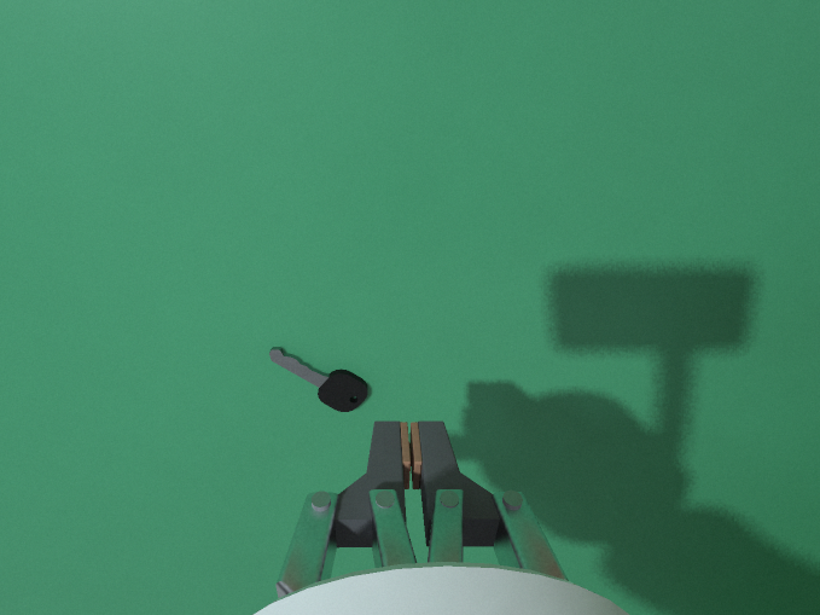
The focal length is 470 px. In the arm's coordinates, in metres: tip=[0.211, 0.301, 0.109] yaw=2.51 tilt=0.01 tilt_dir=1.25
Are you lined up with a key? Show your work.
Key: at (327, 384)
Where the gripper would land: (397, 308)
Error right in the picture: about -0.032 m
Error up in the picture: about -0.039 m
Picture right, in the arm's axes = (cos(yaw), sin(yaw)) = (cos(2.51), sin(2.51)) = (-0.807, 0.590)
Picture up, in the arm's axes = (-sin(yaw), cos(yaw)) = (-0.590, -0.807)
Move = error right * picture right + error up * picture up = -0.032 * (-0.807, 0.590) + (-0.039) * (-0.590, -0.807) = (0.049, 0.013) m
Goal = tip + move = (0.211, 0.301) + (0.049, 0.013) = (0.260, 0.314) m
Length of the move = sqrt(0.049^2 + 0.013^2) = 0.051 m
Lined up (within 0.02 m)? 0.051 >= 0.02, so no
